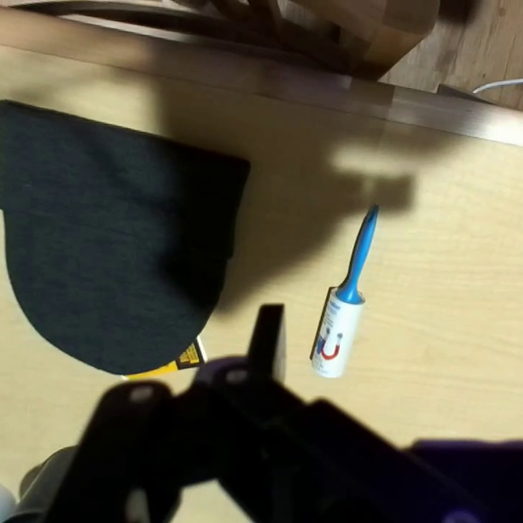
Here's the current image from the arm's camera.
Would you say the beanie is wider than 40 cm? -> No
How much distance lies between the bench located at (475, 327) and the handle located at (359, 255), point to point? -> Around 13.9 cm.
